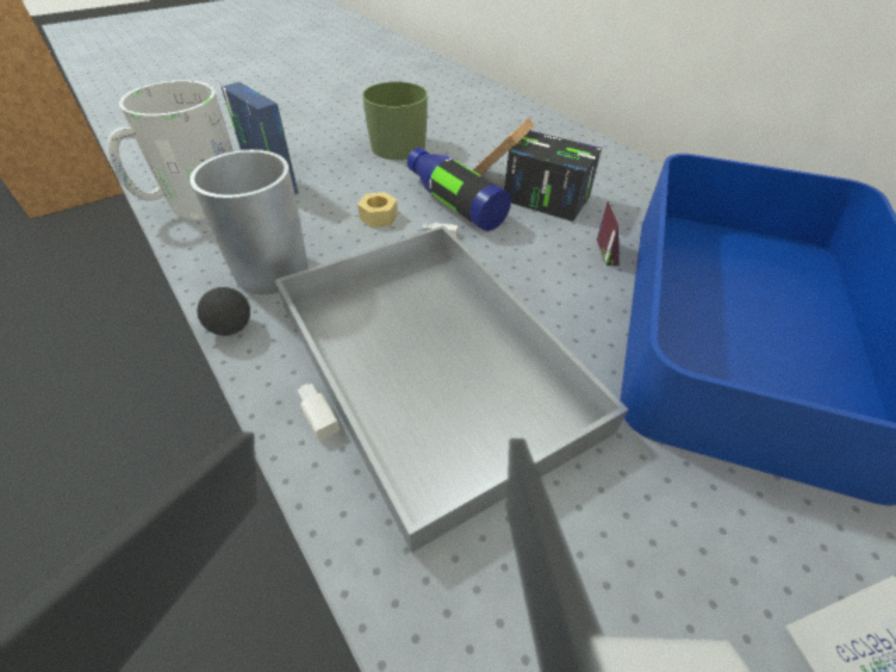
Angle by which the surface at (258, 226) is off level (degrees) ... 89°
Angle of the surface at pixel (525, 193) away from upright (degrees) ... 0°
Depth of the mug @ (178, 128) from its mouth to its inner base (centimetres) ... 11.0 cm
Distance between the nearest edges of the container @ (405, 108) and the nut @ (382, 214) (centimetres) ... 11.4 cm
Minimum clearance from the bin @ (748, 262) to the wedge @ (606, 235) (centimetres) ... 1.7 cm
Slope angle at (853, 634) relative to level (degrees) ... 90°
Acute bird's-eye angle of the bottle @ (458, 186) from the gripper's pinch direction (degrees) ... 50°
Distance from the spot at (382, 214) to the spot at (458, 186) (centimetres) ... 8.9 cm
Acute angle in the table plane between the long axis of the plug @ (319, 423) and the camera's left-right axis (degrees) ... 57°
